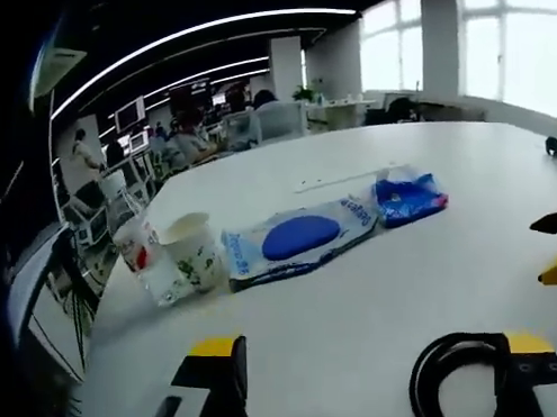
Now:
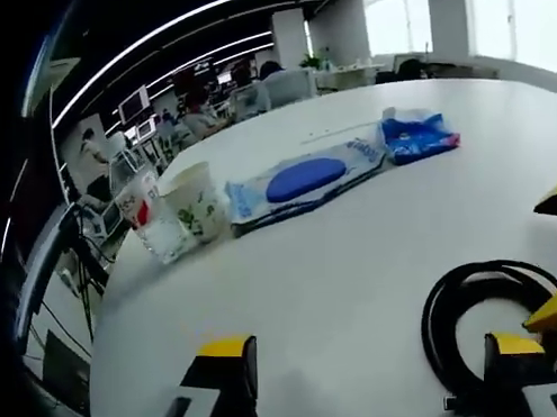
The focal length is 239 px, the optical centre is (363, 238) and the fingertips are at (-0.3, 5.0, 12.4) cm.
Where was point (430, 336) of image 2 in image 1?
[416, 394]
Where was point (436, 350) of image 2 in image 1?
[420, 405]
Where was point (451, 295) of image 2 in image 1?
[437, 361]
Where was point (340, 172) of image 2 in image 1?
[334, 233]
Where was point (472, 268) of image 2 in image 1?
[456, 337]
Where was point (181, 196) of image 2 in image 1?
[182, 247]
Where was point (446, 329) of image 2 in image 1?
[430, 390]
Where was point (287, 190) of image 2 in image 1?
[284, 249]
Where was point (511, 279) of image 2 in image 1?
[491, 348]
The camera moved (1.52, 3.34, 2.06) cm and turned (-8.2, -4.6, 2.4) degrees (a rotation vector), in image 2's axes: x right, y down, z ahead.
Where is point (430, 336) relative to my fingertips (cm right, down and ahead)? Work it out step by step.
In image 1: (416, 394)
Lens distortion: too large to triangulate
Depth ≈ 13.7 cm
Right of the camera ≈ 4.2 cm
Down from the camera ≈ 6.1 cm
Offset = (right, down, depth) - fingertips = (4.2, 6.1, 13.7) - (-0.3, 5.0, 12.4) = (4.5, 1.1, 1.3) cm
Would the fingertips close on that exact spot? maybe
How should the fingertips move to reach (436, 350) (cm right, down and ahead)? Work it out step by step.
In image 1: (420, 405)
Lens distortion: too large to triangulate
Depth ≈ 13.0 cm
Right of the camera ≈ 4.4 cm
Down from the camera ≈ 6.8 cm
Offset = (right, down, depth) - fingertips = (4.4, 6.8, 13.0) - (-0.3, 5.0, 12.4) = (4.7, 1.8, 0.6) cm
Would the fingertips close on that exact spot? maybe
